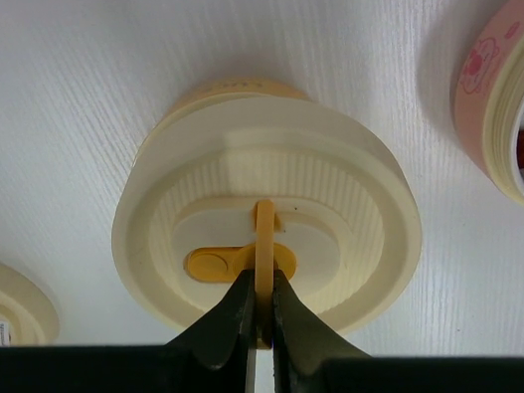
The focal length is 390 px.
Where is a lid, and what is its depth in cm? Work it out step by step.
Position in the image: (334, 175)
Edge pixels: (118, 202), (416, 208)
Apparent size = √((416 - 118)² + (208 - 202)²) = 298 px
Physical size ≈ 10.3 cm
Distance from the camera = focal length × physical size / apparent size = 390 × 10.3 / 298 = 13.5 cm
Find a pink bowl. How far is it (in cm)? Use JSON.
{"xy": [493, 106], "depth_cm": 17.0}
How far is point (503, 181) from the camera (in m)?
0.182
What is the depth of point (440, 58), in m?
0.194
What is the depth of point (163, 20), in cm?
18.4
